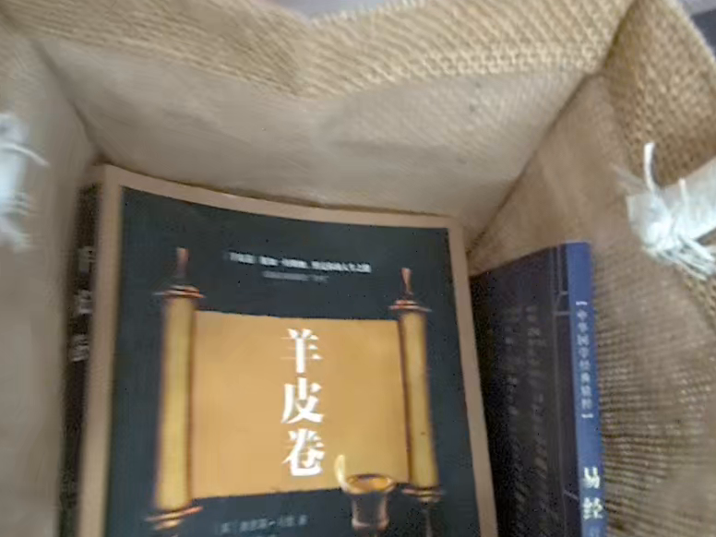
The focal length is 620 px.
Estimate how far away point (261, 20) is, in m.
0.153
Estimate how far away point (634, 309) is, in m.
0.177
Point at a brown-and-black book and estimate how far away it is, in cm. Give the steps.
Location: (279, 467)
Edge pixels: (65, 479), (490, 479)
Apparent size = 490 - 65 = 425 px
Physical size ≈ 14.3 cm
Distance = focal length * physical size / apparent size = 620 * 14.3 / 425 = 20.9 cm
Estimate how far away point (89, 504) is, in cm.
17.3
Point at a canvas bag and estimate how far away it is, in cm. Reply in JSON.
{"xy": [482, 102], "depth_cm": 18.3}
